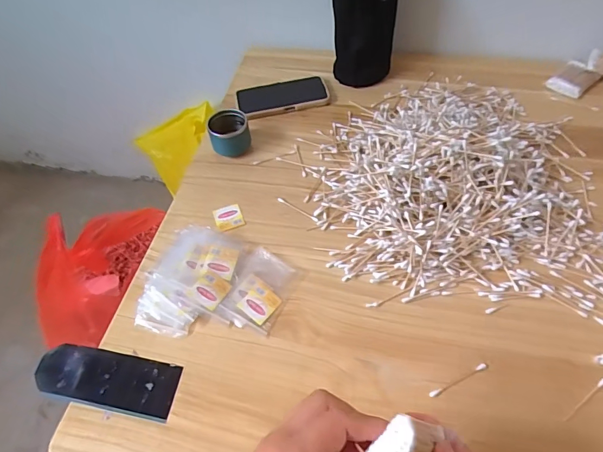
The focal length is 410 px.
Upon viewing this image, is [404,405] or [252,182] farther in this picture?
[252,182]

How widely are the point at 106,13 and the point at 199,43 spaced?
1.194 feet

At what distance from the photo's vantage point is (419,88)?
74.2 centimetres

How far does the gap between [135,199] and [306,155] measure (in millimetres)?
1100

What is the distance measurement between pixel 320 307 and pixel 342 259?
0.072 metres

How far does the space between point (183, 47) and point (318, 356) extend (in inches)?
59.08

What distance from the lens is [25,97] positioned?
1.315 metres

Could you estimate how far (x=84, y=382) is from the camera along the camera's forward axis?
458mm

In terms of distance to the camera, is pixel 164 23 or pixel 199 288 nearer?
pixel 199 288

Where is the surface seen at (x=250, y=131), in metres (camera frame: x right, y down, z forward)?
(-0.086, -0.158, 0.683)

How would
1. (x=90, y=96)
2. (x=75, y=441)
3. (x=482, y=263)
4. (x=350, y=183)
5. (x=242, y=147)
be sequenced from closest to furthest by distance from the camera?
(x=75, y=441), (x=482, y=263), (x=350, y=183), (x=242, y=147), (x=90, y=96)

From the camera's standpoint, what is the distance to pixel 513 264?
521 millimetres

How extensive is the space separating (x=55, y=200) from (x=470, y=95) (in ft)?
4.309

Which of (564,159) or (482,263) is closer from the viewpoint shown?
(482,263)

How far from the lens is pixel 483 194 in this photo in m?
0.539

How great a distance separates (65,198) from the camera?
139.3 centimetres

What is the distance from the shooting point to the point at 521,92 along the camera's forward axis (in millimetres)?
719

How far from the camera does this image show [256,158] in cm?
66.4

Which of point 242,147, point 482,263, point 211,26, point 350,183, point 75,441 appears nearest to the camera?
point 75,441

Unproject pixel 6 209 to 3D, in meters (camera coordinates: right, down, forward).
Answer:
(-0.928, -0.052, 1.252)

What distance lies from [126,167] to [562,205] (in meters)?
1.411

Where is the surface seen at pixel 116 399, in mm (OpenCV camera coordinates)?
(-208, 195, 452)

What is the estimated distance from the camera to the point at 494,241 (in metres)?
0.514
